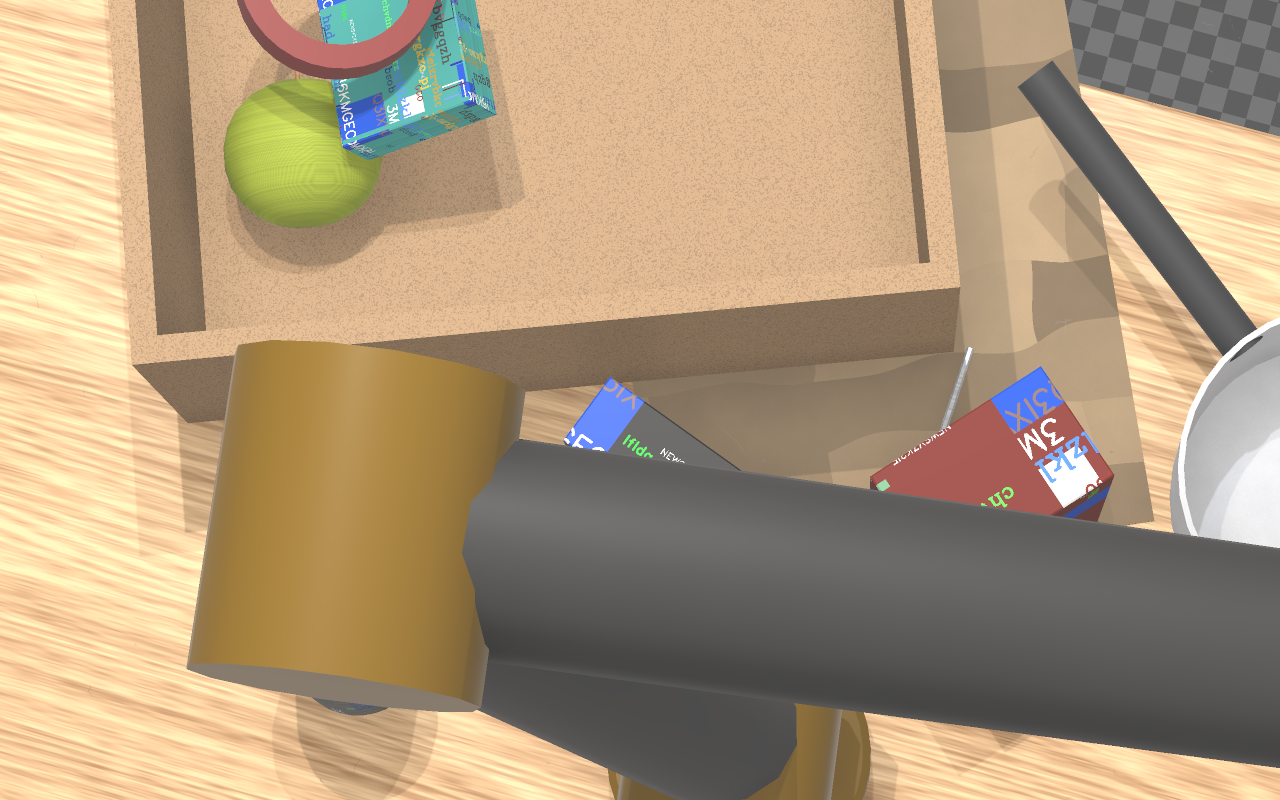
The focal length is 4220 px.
What depth does the camera see the surface at [1171, 788] at? A rough figure will do. Answer in a sentence.
From the viewpoint of this photo, the surface at [1171, 788] is 7 ft away.
The surface at [526, 426] — depth? A rough figure will do. Answer in a sentence.
From where the picture was taken, the surface at [526, 426] is about 7 ft away.
Find the depth of the surface at [585, 496]. A rough figure will do. Answer in a sentence.
The surface at [585, 496] has a depth from the camera of 5 ft.
Please tell me the depth of the surface at [540, 677] as seen from the camera. A rough figure will do. Answer in a sentence.
In this image, the depth of the surface at [540, 677] is roughly 5 ft.
What's the camera depth reading for the surface at [936, 277]? A rough figure will do. Answer in a sentence.
Seen from the camera, the surface at [936, 277] lies at a depth of 7 ft.
Has the surface at [826, 472] got more than 5 ft of space between it and the camera?
Yes.
If you stretched a string from the surface at [826, 472] straight to the surface at [540, 677], how long would it be? A rough figure will do. Answer in a sentence.
A straight line from the surface at [826, 472] to the surface at [540, 677] would be 2 ft long.
If you stretched a string from the surface at [936, 277] straight to the surface at [526, 426], how long would it be? A rough figure will do. Answer in a sentence.
The surface at [526, 426] lies at a distance from the surface at [936, 277] of about 1 ft.
